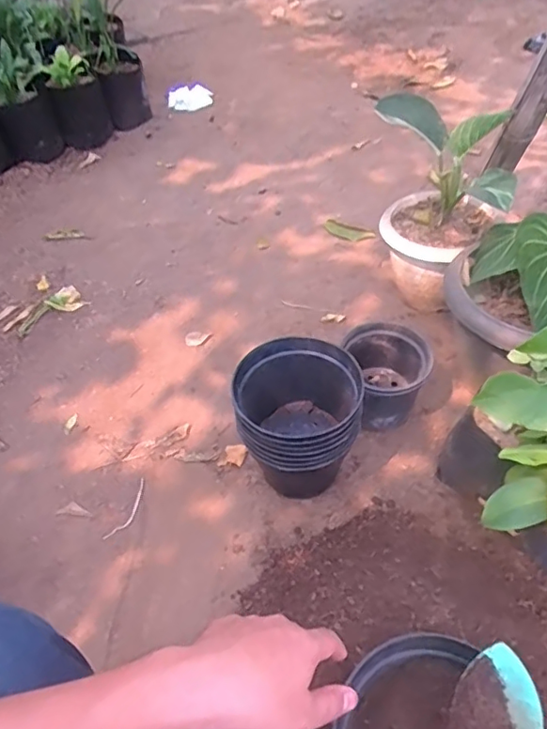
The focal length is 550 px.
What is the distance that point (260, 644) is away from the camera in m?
0.319

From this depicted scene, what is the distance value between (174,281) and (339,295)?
0.345 meters

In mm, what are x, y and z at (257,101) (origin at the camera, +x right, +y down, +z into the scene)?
(-49, -778, 1643)

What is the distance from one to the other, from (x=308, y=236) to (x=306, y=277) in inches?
5.62

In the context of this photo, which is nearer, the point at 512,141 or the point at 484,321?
the point at 484,321

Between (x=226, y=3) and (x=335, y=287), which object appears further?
(x=226, y=3)

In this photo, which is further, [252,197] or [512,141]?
[252,197]

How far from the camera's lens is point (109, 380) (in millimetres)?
993

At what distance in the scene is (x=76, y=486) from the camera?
864 millimetres

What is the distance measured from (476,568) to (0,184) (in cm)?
129.0

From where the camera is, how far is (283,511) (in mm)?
815

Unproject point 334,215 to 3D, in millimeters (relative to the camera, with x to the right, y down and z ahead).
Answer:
(140, -345, 1284)

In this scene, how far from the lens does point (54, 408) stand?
97.3 cm

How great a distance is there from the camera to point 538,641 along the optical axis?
63.6 centimetres

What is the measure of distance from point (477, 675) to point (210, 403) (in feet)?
1.990

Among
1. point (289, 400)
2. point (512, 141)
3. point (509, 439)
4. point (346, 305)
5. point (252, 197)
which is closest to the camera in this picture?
point (509, 439)

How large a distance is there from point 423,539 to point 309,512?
0.536ft

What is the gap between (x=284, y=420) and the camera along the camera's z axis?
830 millimetres

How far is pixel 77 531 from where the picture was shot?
0.810 m

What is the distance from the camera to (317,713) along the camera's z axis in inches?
12.75

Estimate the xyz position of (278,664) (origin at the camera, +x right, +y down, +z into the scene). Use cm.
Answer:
(0.3, 17.0, 31.2)

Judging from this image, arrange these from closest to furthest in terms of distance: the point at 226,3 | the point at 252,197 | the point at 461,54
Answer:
the point at 252,197
the point at 461,54
the point at 226,3

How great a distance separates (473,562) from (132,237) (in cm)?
96.7
